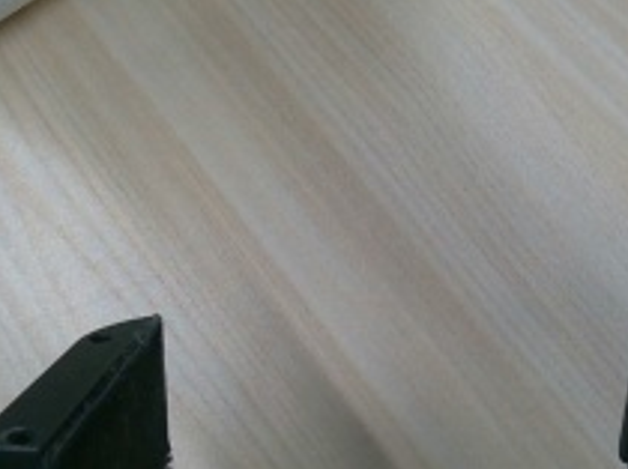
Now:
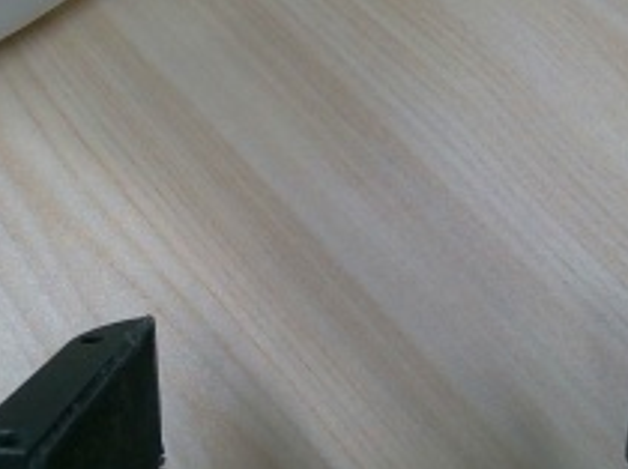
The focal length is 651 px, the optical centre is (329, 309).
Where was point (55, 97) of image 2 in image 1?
[28, 88]
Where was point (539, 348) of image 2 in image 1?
[437, 343]
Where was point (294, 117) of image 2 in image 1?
[242, 121]
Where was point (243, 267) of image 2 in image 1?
[190, 257]
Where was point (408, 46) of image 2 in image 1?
[350, 57]
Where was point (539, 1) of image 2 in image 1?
[475, 19]
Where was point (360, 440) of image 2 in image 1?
[279, 412]
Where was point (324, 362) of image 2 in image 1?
[254, 345]
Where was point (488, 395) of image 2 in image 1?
[390, 381]
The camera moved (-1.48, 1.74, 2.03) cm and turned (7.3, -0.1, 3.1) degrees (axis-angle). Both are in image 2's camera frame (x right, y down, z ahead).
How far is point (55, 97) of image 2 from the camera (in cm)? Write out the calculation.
Same point in image 1: (28, 88)
Lens distortion: small
Corrected for the turn = (28, 88) rotated by (-7.3, 0.1, -3.1) degrees = (30, 193)
Parallax in y = 193 - 97 = 96 px
Pixels from centre = 193 - 309 = -116 px
Depth = (focal length · move down - pixels from centre · move ahead) / parallax = (651 · 1.74 - (-116) · 2.03) / 96 = (1132.74 - (-235.48)) / 96 = 1368.22 / 96 = 14.3 cm
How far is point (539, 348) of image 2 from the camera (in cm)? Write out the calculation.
Same point in image 1: (437, 343)
Lens distortion: small
Corrected for the turn = (437, 343) rotated by (-7.3, 0.1, -3.1) degrees = (444, 421)
Parallax in x = 444 - 539 = -95 px
Pixels from centre = 444 - 329 = 115 px
Depth = (focal length · move right - pixels from centre · move ahead) / parallax = (651 · (-1.48) - 115 · 2.03) / (-95) = (-963.48 - 233.45) / (-95) = -1196.93 / (-95) = 12.6 cm
